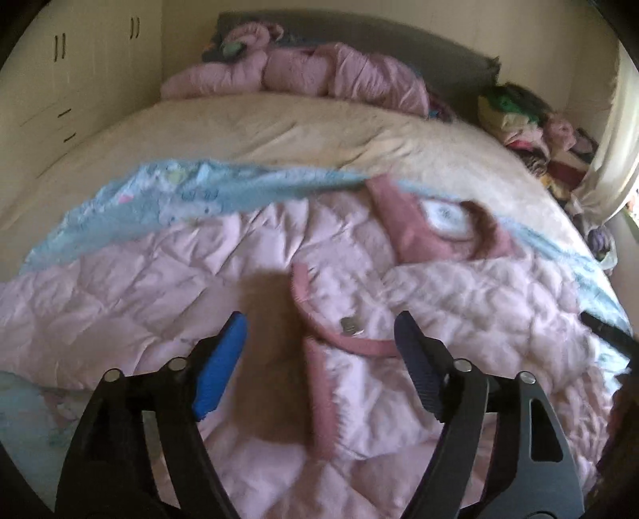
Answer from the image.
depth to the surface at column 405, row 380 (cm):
14.3
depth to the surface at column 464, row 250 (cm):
28.8
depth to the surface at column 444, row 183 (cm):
47.1
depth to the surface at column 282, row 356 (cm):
16.6
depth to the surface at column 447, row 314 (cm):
17.8
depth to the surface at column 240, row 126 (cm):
59.6
